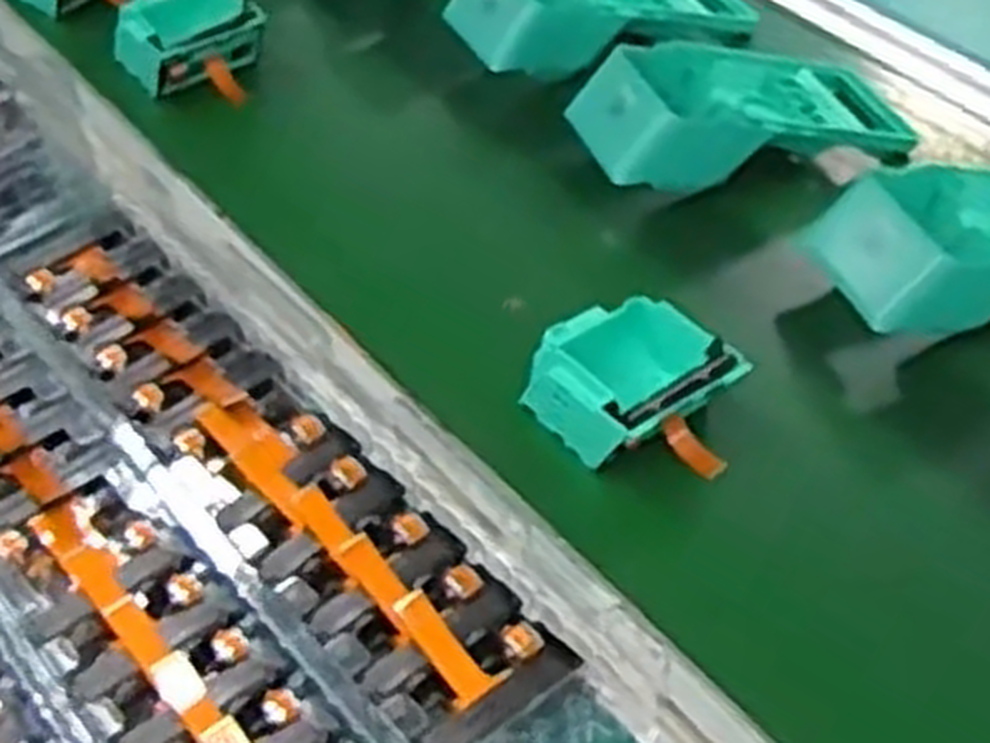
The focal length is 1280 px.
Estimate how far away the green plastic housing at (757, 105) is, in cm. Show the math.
Edge pixels: (564, 116), (901, 118)
Physical span ≈ 19.0 cm
Span in the image = √((901 − 564)² + (118 − 116)²) = 337 px
Depth = focal length × physical span ÷ span in the image = 1280 × 19.0 ÷ 337 = 72.2 cm
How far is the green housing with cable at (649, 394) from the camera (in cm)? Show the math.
Edge pixels: (527, 371), (749, 371)
Physical span ≈ 10.1 cm
Span in the image = 749 − 527 = 222 px
Depth = focal length × physical span ÷ span in the image = 1280 × 10.1 ÷ 222 = 58.2 cm
